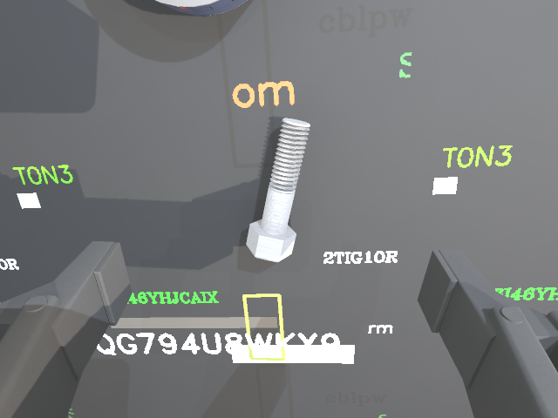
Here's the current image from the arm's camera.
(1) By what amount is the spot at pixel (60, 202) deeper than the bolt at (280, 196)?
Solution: around 33 millimeters
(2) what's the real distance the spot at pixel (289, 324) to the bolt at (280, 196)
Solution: around 107 millimeters
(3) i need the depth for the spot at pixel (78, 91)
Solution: around 203 millimeters
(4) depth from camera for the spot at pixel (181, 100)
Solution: around 201 millimeters
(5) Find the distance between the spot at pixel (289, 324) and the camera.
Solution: around 253 millimeters
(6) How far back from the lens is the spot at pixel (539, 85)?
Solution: around 185 millimeters
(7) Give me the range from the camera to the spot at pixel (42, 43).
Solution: around 194 millimeters
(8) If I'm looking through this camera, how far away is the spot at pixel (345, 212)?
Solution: around 219 millimeters
